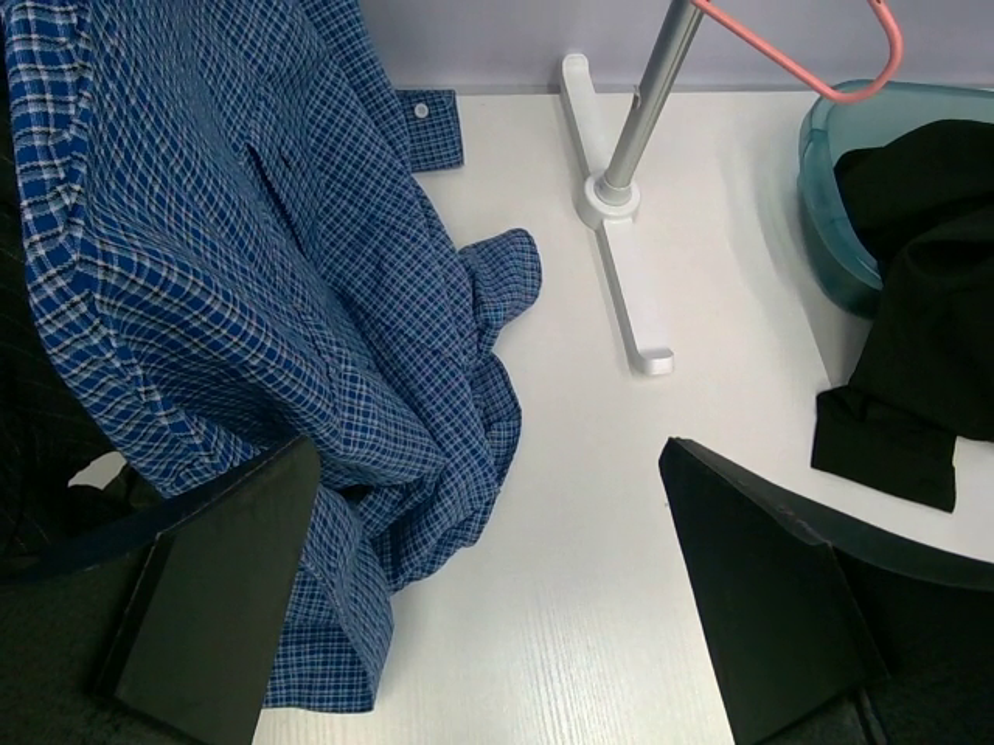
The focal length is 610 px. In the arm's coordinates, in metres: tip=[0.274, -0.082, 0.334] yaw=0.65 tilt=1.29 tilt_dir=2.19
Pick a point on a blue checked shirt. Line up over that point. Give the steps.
Blue checked shirt: pixel (250, 280)
Going straight down, the gripper lands at: (448, 585)
Error right in the image ≈ -0.086 m
Error up in the image ≈ 0.080 m
Image right, in the arm's axes = (cos(yaw), sin(yaw)) = (cos(0.65), sin(0.65)) = (0.796, 0.605)
Image up, in the arm's axes = (-sin(yaw), cos(yaw)) = (-0.605, 0.796)
Move = error right · image right + error up · image up = -0.086 · (0.796, 0.605) + 0.080 · (-0.605, 0.796) = (-0.117, 0.012) m
New position = tip + move = (0.274, -0.082) + (-0.117, 0.012) = (0.157, -0.070) m
Distance to move = √((-0.117)² + 0.012²) = 0.118 m
Already lined up (within 0.02 m)? 0.118 ≥ 0.02, so no
